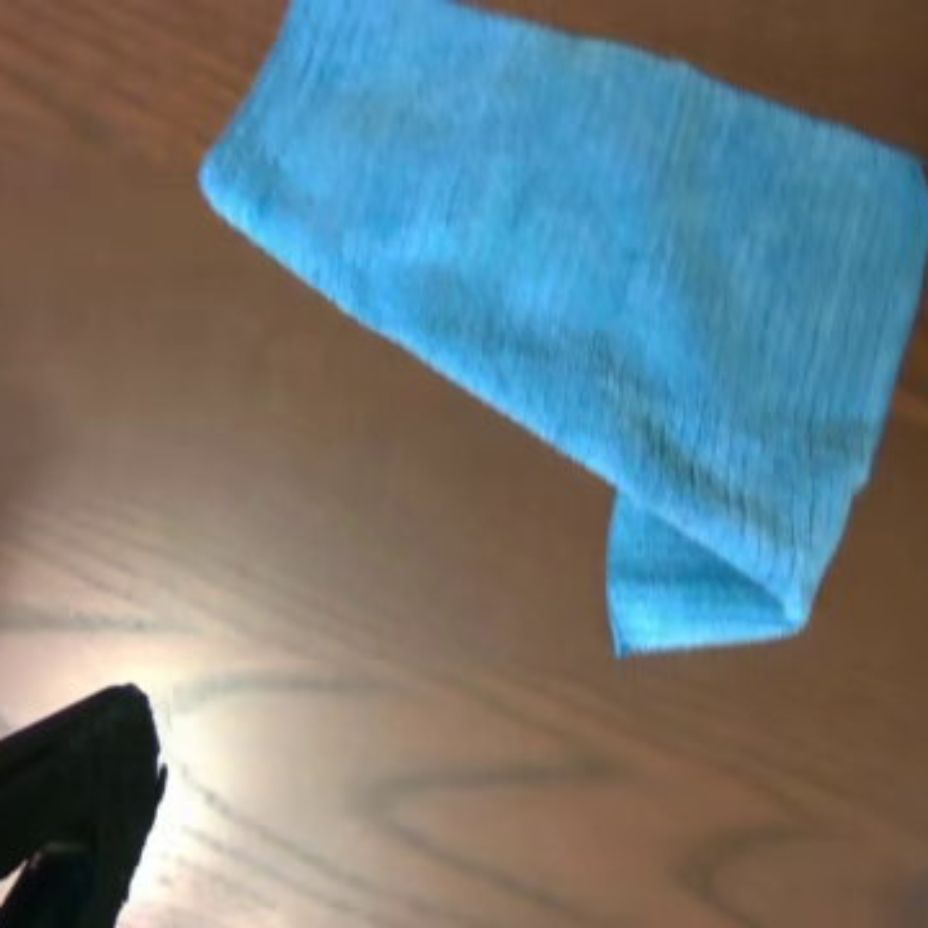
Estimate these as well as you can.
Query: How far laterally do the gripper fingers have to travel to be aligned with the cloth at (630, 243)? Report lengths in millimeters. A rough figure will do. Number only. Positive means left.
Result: -28
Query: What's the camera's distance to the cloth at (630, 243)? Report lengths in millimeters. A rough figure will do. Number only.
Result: 344
